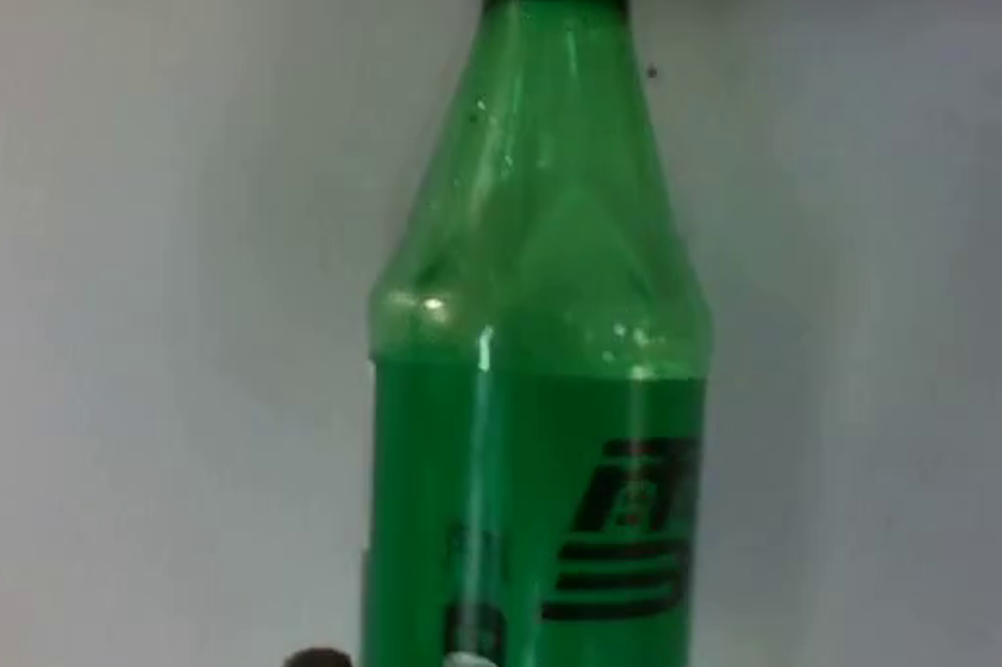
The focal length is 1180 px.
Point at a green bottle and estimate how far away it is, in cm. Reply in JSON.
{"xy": [544, 324], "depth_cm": 19.5}
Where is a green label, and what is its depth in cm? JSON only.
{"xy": [535, 500], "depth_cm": 19.4}
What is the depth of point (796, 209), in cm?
24.5
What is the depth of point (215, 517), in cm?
25.9
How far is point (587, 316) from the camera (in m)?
0.195
